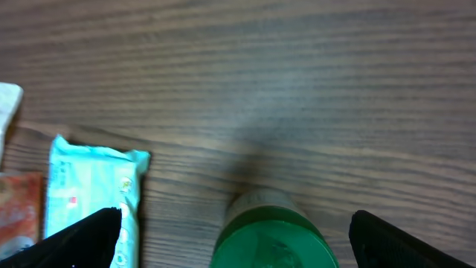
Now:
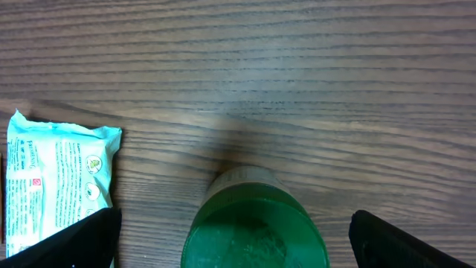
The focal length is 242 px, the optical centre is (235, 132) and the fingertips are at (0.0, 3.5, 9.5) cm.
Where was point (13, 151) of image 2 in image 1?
[55, 171]
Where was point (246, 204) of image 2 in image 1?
[267, 226]
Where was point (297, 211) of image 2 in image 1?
[313, 234]
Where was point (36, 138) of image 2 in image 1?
[76, 160]
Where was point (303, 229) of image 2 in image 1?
[319, 251]
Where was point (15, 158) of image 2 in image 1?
[56, 178]
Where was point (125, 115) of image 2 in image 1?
[152, 139]
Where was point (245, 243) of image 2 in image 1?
[265, 262]
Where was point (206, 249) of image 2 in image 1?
[231, 267]
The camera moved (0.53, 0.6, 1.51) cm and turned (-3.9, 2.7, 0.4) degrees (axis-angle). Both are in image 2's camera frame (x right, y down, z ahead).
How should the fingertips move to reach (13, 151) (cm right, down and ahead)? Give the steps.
In image 1: (55, 171)
Lens distortion: small
Corrected for the turn = (55, 171) rotated by (3.9, -2.7, -0.4) degrees = (39, 157)
Shift in x = 39 - 13 = 26 px
Pixels from centre = 39 - 235 = -196 px
Depth = (focal length · move right - pixels from centre · move ahead) / shift = (242 · 0.53 - (-196) · 1.51) / 26 = (128.26 - (-295.96)) / 26 = 424.22 / 26 = 16.3 cm
Right of the camera ≈ -15.2 cm
Down from the camera ≈ 1.3 cm
From the fingertips = (right, down, depth) - fingertips = (-15.2, 1.3, 16.3) - (0.0, 3.5, 9.5) = (-15.2, -2.2, 6.8) cm
Would closing now pinch that exact spot? no
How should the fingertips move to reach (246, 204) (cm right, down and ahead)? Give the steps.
In image 1: (267, 226)
Lens distortion: small
Corrected for the turn = (267, 226) rotated by (3.9, -2.7, -0.4) degrees = (255, 207)
Shift in x = 255 - 246 = 9 px, too small to triangulate
Estimated depth ≈ 9.5 cm
Right of the camera = (x - centre x) · depth / focal length = (246 - 235) · 9.5 / 242 = 0.4 cm
Down from the camera = (y - centre y) · depth / focal length = (204 - 132) · 9.5 / 242 = 2.8 cm
From the fingertips = (right, down, depth) - fingertips = (0.4, 2.8, 9.5) - (0.0, 3.5, 9.5) = (0.4, -0.7, 0.0) cm
Would closing now pinch that exact spot? yes
